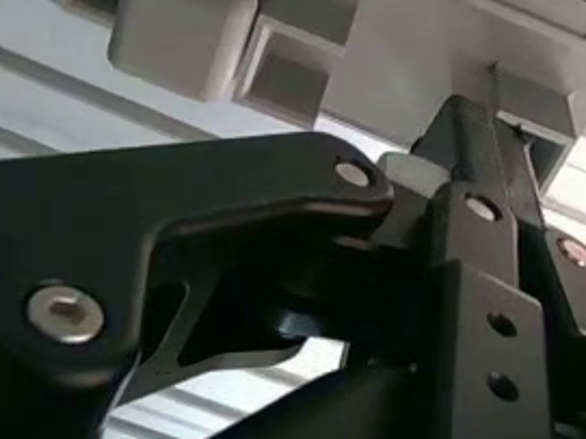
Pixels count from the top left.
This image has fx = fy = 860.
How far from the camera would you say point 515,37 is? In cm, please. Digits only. 33.1
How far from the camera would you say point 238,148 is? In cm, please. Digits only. 11.2
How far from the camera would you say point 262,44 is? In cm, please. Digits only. 31.3
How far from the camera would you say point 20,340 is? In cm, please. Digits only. 7.4
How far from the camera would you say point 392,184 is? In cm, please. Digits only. 13.1
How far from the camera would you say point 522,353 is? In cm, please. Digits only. 9.1
